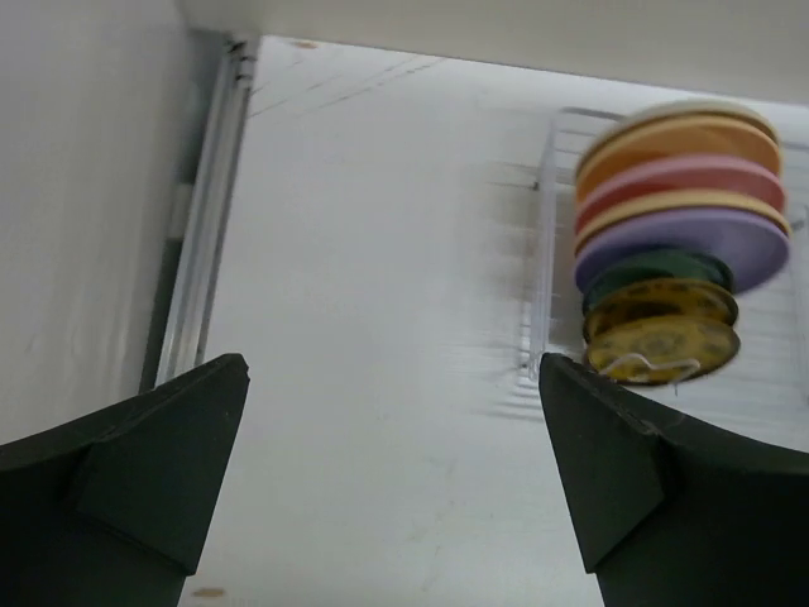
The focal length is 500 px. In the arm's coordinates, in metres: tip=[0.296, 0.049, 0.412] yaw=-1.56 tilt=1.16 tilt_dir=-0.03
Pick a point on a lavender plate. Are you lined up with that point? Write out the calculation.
Lavender plate: pixel (742, 239)
Going straight down, the gripper lands at: (369, 424)
Offset right in the image ≈ 0.331 m
Offset up in the image ≈ 0.152 m
Image right, in the arm's axes = (cos(yaw), sin(yaw)) = (cos(-1.56), sin(-1.56)) = (0.011, -1.000)
Image up, in the arm's axes = (-sin(yaw), cos(yaw)) = (1.000, 0.011)
Move = offset right * image right + offset up * image up = 0.331 * (0.011, -1.000) + 0.152 * (1.000, 0.011) = (0.156, -0.329) m
New position = tip + move = (0.296, 0.049) + (0.156, -0.329) = (0.452, -0.280) m
Length of the move = sqrt(0.156^2 + (-0.329)^2) = 0.364 m
Lined up (within 0.02 m)? 0.364 >= 0.02, so no
